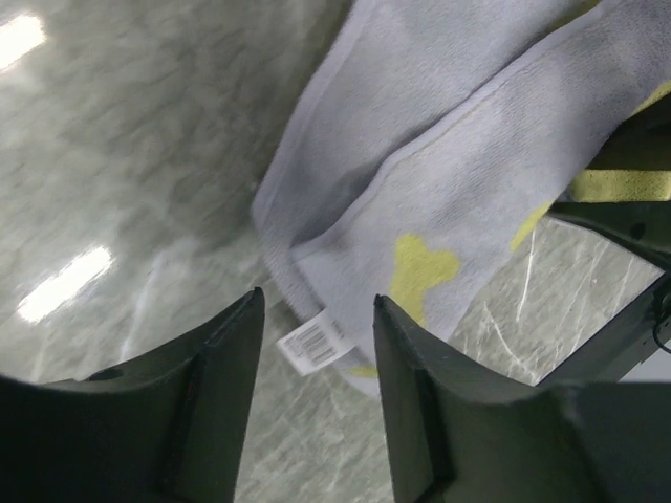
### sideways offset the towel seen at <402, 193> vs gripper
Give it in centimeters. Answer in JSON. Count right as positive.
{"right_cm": 3.7}

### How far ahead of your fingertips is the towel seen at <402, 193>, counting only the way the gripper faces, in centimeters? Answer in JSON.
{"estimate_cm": 6.3}

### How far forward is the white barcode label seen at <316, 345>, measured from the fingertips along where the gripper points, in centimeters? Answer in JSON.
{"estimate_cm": 0.9}

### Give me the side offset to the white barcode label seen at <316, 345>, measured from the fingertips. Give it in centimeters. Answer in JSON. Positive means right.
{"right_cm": -0.3}

